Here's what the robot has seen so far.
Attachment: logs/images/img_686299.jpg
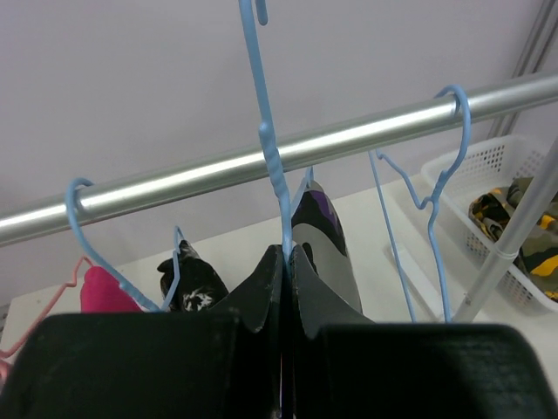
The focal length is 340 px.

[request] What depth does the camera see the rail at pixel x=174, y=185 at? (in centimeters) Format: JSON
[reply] {"result_cm": 18.2}
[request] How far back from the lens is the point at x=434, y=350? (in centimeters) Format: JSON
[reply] {"result_cm": 3.1}
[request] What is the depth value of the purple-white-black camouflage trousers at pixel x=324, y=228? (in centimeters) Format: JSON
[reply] {"result_cm": 26.7}
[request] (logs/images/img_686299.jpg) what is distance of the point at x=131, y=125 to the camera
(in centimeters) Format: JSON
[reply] {"result_cm": 52.3}
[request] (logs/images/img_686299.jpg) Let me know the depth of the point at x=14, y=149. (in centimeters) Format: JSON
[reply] {"result_cm": 49.6}
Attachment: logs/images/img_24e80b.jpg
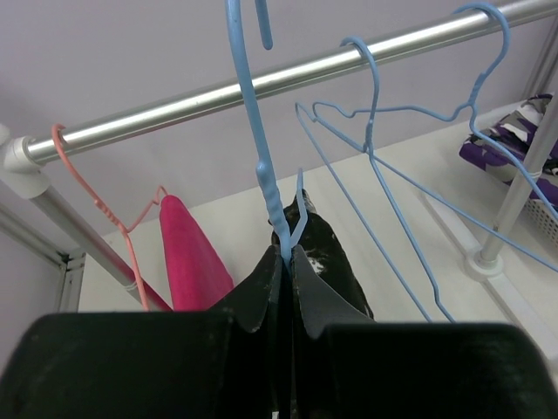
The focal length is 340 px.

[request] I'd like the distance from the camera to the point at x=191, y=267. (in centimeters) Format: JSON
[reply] {"result_cm": 41.6}
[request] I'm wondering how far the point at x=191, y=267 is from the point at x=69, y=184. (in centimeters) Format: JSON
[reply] {"result_cm": 44.1}
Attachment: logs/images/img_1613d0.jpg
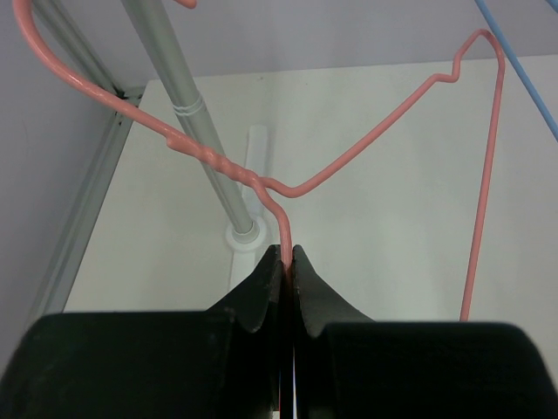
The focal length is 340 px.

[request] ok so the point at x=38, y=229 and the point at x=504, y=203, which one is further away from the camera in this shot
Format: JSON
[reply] {"result": "point at x=38, y=229"}
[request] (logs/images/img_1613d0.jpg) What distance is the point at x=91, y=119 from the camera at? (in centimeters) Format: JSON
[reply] {"result_cm": 63.6}
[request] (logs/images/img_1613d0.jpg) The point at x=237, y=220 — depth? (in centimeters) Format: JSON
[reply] {"result_cm": 40.2}
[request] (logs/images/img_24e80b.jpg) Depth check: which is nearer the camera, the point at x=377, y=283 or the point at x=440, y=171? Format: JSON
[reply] {"result": "point at x=377, y=283"}
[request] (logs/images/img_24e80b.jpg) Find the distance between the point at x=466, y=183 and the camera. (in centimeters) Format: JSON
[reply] {"result_cm": 71.7}
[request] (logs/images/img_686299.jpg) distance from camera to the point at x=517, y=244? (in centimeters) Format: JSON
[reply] {"result_cm": 34.3}
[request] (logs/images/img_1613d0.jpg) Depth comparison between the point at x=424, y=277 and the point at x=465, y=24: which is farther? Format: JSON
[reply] {"result": "point at x=465, y=24"}
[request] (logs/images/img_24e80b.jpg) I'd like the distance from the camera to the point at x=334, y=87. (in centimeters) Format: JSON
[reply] {"result_cm": 67.4}
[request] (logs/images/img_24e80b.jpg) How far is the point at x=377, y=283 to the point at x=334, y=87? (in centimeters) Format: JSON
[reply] {"result_cm": 38.6}
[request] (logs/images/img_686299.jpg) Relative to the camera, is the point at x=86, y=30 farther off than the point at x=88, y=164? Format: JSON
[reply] {"result": false}
